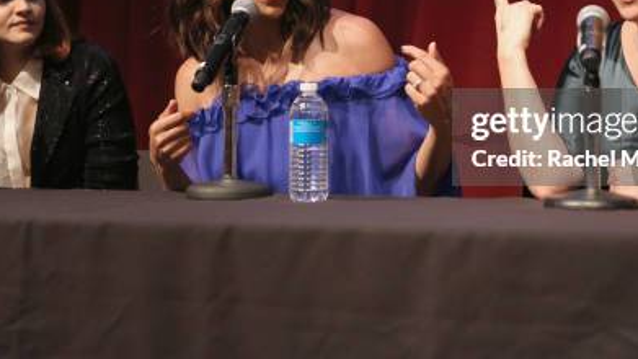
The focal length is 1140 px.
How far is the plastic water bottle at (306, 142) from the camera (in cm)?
222.3
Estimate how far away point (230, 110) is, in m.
2.234
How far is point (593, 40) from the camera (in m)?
1.930
